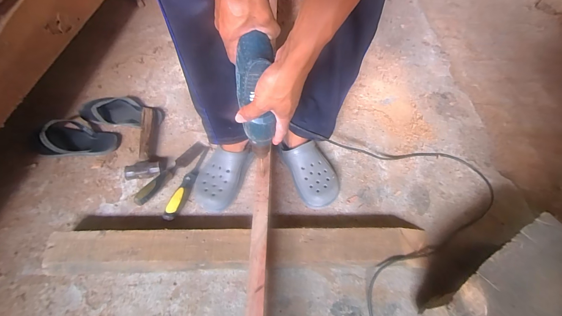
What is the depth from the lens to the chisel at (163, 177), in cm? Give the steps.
Opposite edges: (134, 203), (203, 144)
True size across the line of sight ~ 24.6 cm
Size in the image = sqrt((203 - 134)**2 + (203 - 144)**2) = 91 px
Focal length ~ 270 px
Depth = focal length * true size / size in the image = 270 * 24.6 / 91 = 73.0 cm
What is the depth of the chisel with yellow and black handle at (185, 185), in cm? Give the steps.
Opposite edges: (209, 147), (164, 219)
True size across the line of sight ~ 22.8 cm
Size in the image = sqrt((209 - 164)**2 + (219 - 147)**2) = 85 px
Depth = focal length * true size / size in the image = 270 * 22.8 / 85 = 72.4 cm
